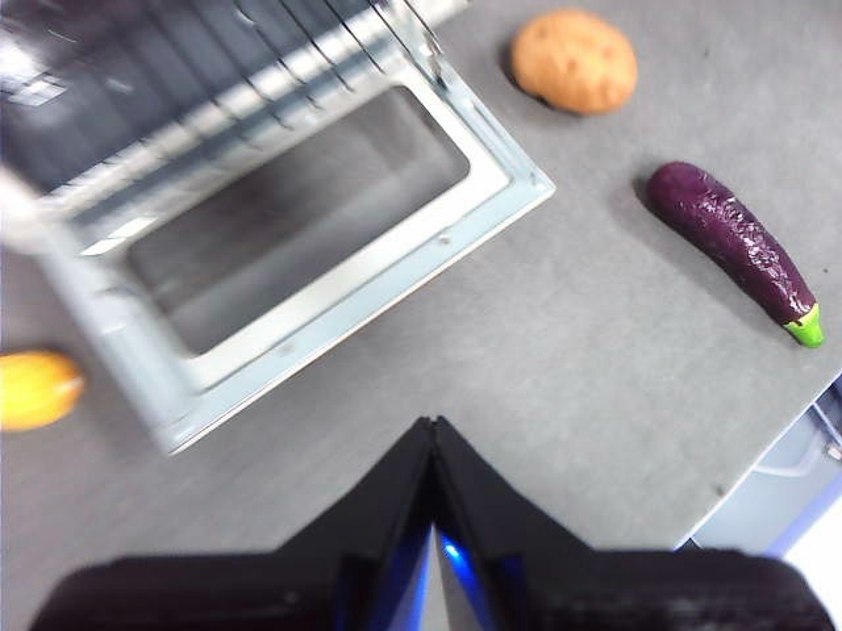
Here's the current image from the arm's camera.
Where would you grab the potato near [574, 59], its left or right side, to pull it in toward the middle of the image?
left

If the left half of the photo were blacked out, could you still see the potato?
yes

